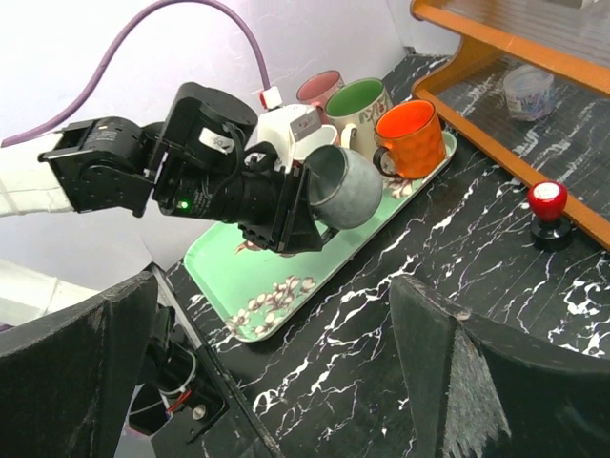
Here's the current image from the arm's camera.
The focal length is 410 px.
Q: Which is further into the scene, the spot at pixel (553,246) or the spot at pixel (285,326)?
A: spot at pixel (285,326)
Q: Depth comparison between the spot at pixel (28,236) and the spot at pixel (425,26): which is farther?
A: spot at pixel (425,26)
Q: Of the spot at pixel (278,282) and the spot at pixel (498,291), which is a longer way from the camera?
A: spot at pixel (278,282)
Q: Find the depth of the spot at pixel (584,148). [centimetres] Number only.
A: 53.2
Q: dist the spot at pixel (553,246) to the spot at pixel (584,148) in centimetres? Number only.
A: 16.7
